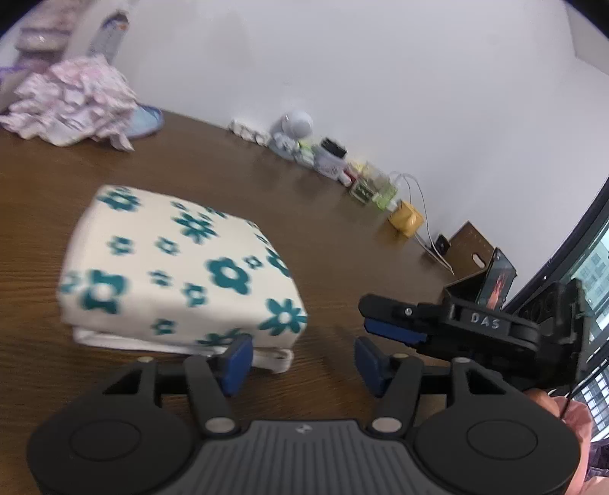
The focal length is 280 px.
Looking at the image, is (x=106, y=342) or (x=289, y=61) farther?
(x=289, y=61)

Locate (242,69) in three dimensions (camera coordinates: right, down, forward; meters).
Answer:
(-0.149, -0.500, 0.541)

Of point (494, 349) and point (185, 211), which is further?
point (185, 211)

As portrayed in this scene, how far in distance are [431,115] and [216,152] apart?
825 millimetres

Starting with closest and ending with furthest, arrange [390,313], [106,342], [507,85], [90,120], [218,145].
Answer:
[106,342]
[390,313]
[90,120]
[218,145]
[507,85]

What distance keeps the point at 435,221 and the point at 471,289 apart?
850 millimetres

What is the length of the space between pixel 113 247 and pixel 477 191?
64.70 inches

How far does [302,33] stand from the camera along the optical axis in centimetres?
51.4

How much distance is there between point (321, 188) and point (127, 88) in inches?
19.38

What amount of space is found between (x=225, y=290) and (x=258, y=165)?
1.484ft

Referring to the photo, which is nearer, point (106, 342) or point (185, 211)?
point (106, 342)

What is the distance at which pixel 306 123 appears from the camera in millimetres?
662

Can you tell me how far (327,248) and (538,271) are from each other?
4.814 ft

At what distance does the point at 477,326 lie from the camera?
15.2 centimetres

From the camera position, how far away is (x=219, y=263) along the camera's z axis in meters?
0.18

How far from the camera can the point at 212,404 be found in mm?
69

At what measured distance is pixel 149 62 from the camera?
424 millimetres

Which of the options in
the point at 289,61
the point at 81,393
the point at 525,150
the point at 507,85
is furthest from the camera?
the point at 525,150

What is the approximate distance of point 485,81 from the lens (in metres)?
0.79

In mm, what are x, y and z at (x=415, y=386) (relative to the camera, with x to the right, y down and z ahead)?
(34, 34, 78)

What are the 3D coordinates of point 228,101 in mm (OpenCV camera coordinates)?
(-190, -436, 593)

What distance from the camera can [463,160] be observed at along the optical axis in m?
1.13

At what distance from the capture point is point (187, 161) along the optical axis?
388mm
